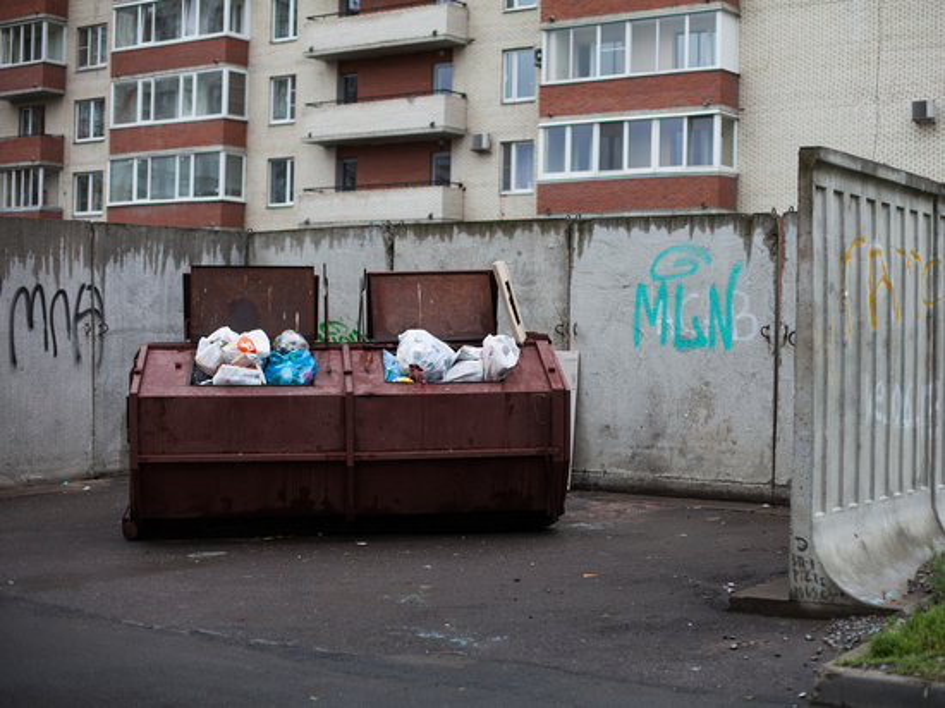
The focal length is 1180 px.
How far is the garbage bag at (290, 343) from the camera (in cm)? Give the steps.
Edge pixels: (272, 347), (308, 343)
True size ≈ 27.1 cm
Size in pixels = √((308 − 272)² + (347 − 343)²) = 36 px
Distance = focal length × true size / size in pixels = 1180 × 27.1 / 36 = 888.3 cm
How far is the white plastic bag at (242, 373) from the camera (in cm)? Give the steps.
Edge pixels: (212, 377), (265, 378)
True size ≈ 37.4 cm
Size in pixels = √((265 − 212)² + (378 − 377)²) = 53 px
Distance = focal length × true size / size in pixels = 1180 × 37.4 / 53 = 832.7 cm
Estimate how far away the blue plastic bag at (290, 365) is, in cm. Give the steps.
Edge pixels: (264, 368), (317, 368)
True size ≈ 38.6 cm
Size in pixels = 317 − 264 = 53 px
Distance = focal length × true size / size in pixels = 1180 × 38.6 / 53 = 859.4 cm
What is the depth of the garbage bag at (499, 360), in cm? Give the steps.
Edge pixels: (501, 334), (501, 380)
True size ≈ 33.4 cm
Size in pixels = 380 − 334 = 46 px
Distance = focal length × true size / size in pixels = 1180 × 33.4 / 46 = 856.8 cm
